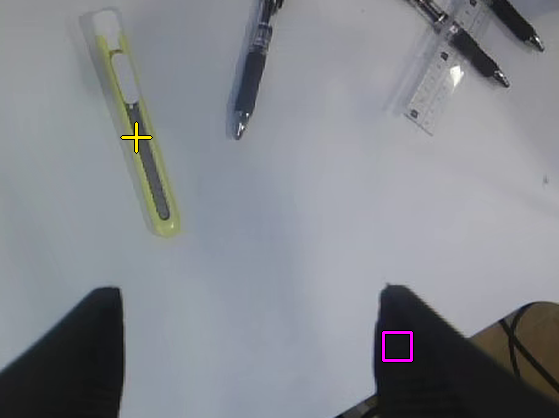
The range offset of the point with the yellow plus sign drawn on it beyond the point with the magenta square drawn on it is 8.5 in.
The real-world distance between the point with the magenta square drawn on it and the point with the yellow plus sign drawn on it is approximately 9.7 in.
